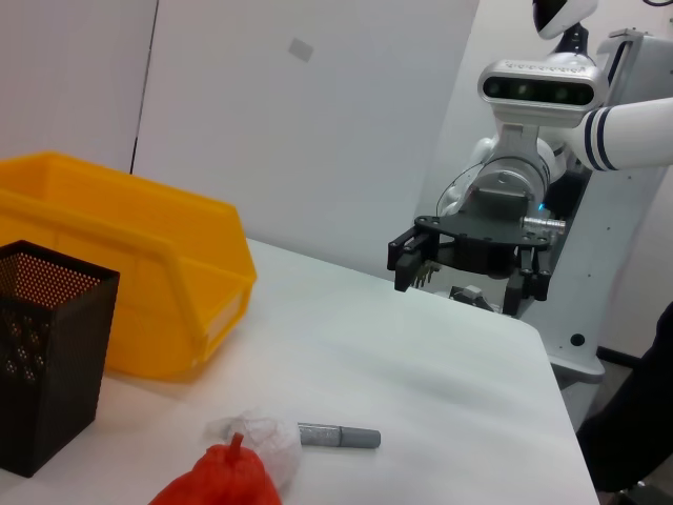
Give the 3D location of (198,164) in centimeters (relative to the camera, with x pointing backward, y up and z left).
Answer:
(-89.7, 12.7, 18.3)

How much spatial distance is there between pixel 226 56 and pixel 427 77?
0.263 m

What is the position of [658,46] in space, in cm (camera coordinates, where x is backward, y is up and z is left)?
(-181.0, 58.5, -92.2)

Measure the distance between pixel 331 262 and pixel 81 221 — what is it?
486 mm

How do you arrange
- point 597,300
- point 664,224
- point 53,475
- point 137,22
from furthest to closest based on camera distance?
point 664,224 → point 597,300 → point 137,22 → point 53,475

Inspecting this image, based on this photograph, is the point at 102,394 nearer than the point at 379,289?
Yes

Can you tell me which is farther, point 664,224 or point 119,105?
point 664,224

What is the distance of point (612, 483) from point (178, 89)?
1.329m

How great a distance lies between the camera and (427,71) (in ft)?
2.676

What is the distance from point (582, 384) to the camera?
2.151 m

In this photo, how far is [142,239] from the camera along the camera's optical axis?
455 millimetres

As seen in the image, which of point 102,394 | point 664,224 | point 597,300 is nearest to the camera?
point 102,394

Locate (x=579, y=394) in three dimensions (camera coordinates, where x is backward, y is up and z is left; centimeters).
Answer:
(-216.3, -46.4, -83.8)

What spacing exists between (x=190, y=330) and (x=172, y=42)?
0.515 meters

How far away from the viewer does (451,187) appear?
6.928 feet

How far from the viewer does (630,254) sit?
2.032m

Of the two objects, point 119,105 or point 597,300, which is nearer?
point 119,105

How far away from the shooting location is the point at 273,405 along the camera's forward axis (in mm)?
515

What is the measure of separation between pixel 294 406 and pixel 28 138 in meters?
0.405

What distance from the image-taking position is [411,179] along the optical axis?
86.1 centimetres

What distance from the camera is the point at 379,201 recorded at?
87.7 cm

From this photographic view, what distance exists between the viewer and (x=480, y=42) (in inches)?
103.93

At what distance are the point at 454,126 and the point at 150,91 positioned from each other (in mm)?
2063
